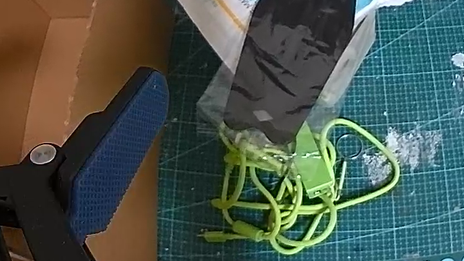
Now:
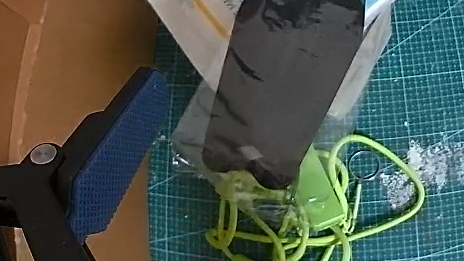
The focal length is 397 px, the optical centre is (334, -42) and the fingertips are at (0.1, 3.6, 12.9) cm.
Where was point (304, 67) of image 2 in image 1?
[305, 57]
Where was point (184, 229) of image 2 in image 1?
[190, 200]
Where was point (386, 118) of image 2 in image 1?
[369, 108]
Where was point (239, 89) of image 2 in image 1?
[252, 72]
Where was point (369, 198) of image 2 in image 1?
[353, 174]
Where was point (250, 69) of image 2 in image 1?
[262, 56]
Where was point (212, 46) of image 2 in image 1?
[232, 37]
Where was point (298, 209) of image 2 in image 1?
[294, 178]
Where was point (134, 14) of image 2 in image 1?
[159, 13]
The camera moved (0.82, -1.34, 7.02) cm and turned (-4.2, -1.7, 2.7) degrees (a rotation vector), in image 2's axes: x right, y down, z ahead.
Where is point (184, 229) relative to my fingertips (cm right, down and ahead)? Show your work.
Match in image 1: (190, 200)
Lens distortion: too large to triangulate
Depth by eye ≈ 25.3 cm
Right of the camera ≈ -12.3 cm
Down from the camera ≈ 22.3 cm
From the fingertips = (right, down, depth) - fingertips = (-12.3, 22.3, 25.3) - (0.1, 3.6, 12.9) = (-12.4, 18.7, 12.4) cm
Between the fingers? no
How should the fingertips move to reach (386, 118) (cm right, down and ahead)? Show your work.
Match in image 1: (369, 108)
Lens distortion: large, but it has little effect on this depth
Corrected for the turn = (369, 108) rotated by (4.2, 1.7, -2.7) degrees = (386, 74)
Disparity in y = 74 - 118 = -44 px
Pixels from centre = 74 - (-42) = 116 px
Depth = (focal length · move down - pixels from centre · move ahead) / disparity = (397 · (-1.34) - 116 · 7.02) / (-44) = (-531.98 - 814.32) / (-44) = -1346.3 / (-44) = 30.6 cm
Right of the camera ≈ 4.4 cm
Down from the camera ≈ 13.2 cm
From the fingertips = (right, down, depth) - fingertips = (4.4, 13.2, 30.6) - (0.1, 3.6, 12.9) = (4.3, 9.6, 17.7) cm
Between the fingers? no
